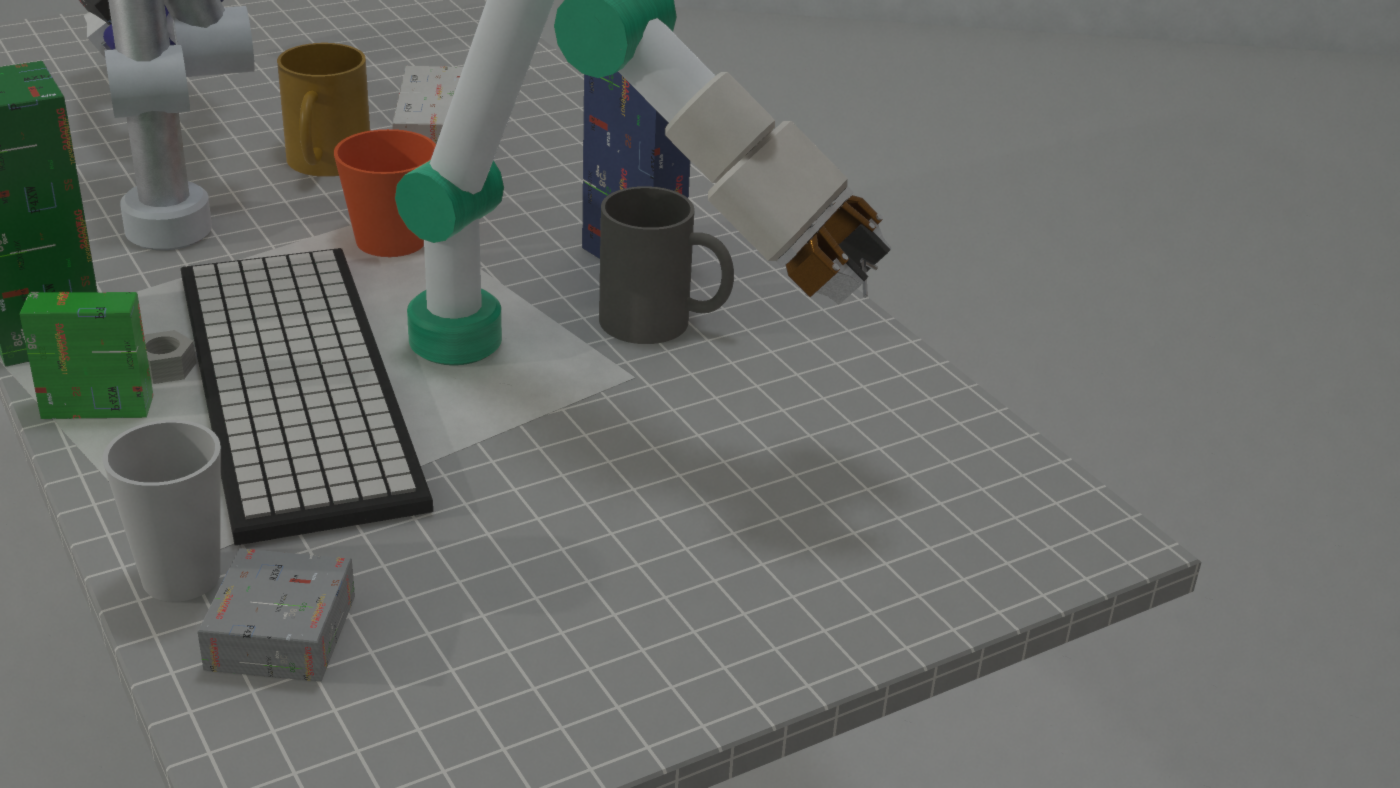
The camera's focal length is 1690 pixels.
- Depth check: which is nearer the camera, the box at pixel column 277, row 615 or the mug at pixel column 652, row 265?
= box
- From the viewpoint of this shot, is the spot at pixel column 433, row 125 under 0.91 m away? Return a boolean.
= False
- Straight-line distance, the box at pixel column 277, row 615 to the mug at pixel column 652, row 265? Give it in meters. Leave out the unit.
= 0.43
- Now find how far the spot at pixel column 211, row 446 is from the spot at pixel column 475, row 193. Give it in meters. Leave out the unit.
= 0.29
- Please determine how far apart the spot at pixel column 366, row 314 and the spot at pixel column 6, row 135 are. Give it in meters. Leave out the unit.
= 0.30
